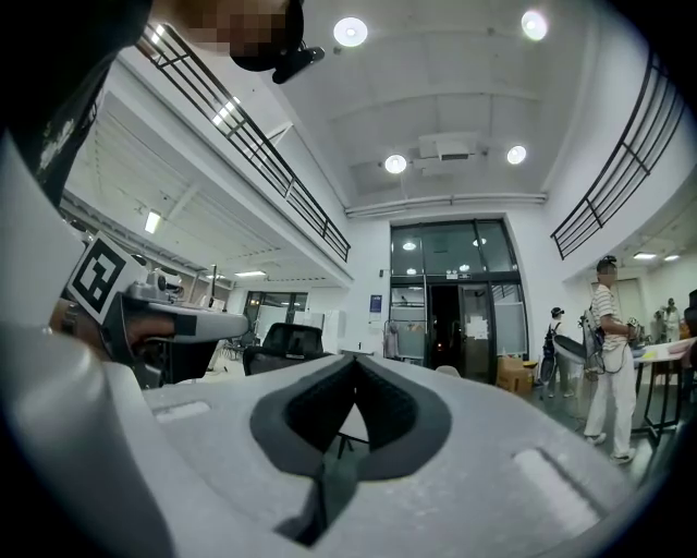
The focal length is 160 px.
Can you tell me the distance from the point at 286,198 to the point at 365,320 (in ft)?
10.55

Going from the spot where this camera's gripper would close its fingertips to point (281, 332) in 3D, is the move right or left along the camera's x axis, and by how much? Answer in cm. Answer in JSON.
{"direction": "left", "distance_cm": 37.5}

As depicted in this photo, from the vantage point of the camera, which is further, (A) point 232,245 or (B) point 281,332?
(A) point 232,245

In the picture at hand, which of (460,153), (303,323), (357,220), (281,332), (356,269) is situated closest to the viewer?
(281,332)

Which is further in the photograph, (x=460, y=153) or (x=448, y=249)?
(x=448, y=249)

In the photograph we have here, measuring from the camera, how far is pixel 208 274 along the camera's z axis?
4.67 meters

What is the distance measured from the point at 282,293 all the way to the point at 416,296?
14.437 ft

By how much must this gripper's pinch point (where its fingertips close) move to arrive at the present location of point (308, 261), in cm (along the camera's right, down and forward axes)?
(-83.8, -32.0, 296.0)

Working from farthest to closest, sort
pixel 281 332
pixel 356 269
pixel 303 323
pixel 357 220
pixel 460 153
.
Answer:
pixel 357 220 > pixel 356 269 > pixel 303 323 > pixel 460 153 > pixel 281 332

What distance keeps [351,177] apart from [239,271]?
448.4 centimetres

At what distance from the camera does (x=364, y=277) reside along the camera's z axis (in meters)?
4.51

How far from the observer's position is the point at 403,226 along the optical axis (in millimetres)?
5037

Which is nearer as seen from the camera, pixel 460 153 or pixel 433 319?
pixel 460 153

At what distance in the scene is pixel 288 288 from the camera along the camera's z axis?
5312 mm

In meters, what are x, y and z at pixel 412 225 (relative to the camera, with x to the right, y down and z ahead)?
(1.872, -1.585, 4.950)

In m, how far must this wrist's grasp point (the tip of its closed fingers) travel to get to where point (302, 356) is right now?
0.81

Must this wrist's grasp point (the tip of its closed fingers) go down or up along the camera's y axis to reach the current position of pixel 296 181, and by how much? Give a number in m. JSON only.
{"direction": "up", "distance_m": 1.834}

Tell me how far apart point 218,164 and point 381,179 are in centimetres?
468.6

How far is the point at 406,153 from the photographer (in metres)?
3.95

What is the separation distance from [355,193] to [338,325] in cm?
441.1

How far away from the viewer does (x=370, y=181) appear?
5012 mm

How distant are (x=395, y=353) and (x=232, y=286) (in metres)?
6.57

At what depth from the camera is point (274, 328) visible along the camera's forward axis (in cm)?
82.1

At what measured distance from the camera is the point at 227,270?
4.18 meters

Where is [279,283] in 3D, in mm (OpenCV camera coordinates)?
(-2580, 311, 5472)

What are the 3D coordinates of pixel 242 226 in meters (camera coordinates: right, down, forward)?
(-1.978, -0.872, 2.559)

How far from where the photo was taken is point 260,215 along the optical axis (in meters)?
1.97
